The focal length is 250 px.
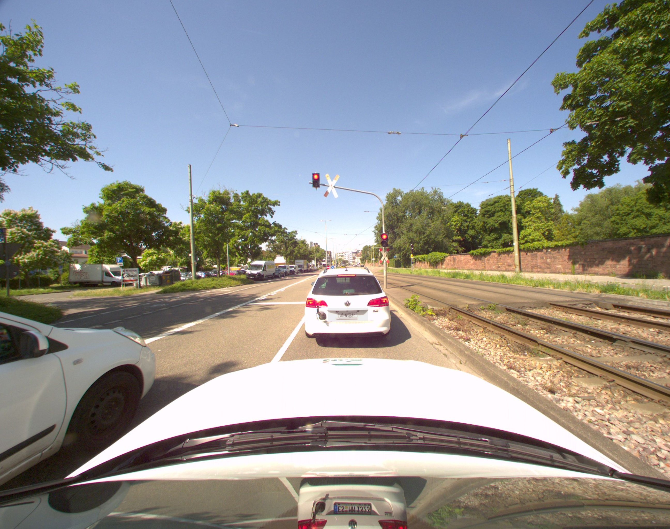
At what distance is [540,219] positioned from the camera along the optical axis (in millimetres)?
67955

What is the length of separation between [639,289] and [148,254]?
2435 inches

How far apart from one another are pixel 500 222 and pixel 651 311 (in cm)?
8404

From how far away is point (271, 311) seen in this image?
8.46 metres

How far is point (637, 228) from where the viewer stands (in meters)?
48.5

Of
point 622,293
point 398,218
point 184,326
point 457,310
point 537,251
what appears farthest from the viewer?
point 398,218

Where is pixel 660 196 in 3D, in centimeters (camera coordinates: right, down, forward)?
(1488, -307, 1164)

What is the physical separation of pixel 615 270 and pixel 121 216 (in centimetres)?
3780

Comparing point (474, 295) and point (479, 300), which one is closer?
point (479, 300)

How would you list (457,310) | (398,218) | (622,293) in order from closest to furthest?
(457,310) < (622,293) < (398,218)

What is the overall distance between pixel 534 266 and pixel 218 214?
28109 mm

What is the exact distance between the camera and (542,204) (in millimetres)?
66803

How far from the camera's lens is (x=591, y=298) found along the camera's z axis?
318 inches

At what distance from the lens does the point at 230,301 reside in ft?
36.7

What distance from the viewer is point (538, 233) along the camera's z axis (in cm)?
6414

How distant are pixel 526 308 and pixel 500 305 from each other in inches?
41.7

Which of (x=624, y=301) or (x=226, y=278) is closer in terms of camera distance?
(x=624, y=301)

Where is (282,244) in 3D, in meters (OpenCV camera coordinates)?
(-10.78, -3.41, 46.93)

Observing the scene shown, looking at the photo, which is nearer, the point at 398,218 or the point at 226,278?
the point at 226,278

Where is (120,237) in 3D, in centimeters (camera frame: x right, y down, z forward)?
(-1901, -221, 2172)

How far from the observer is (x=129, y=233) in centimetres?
2389

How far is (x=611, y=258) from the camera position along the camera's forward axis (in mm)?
13610

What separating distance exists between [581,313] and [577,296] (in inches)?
94.4
